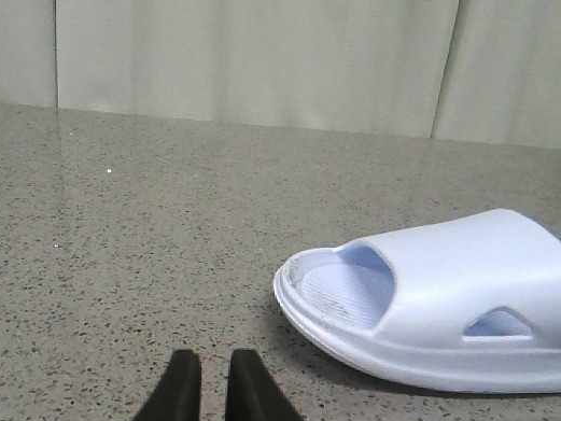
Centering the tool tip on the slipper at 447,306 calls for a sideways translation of 3.9 in to the right.
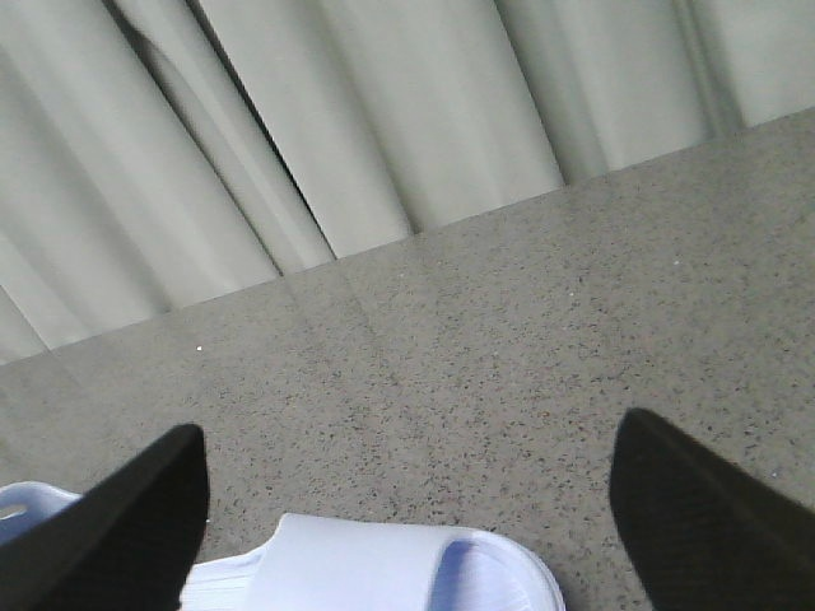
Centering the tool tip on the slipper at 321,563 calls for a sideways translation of 1.4 in to the left.
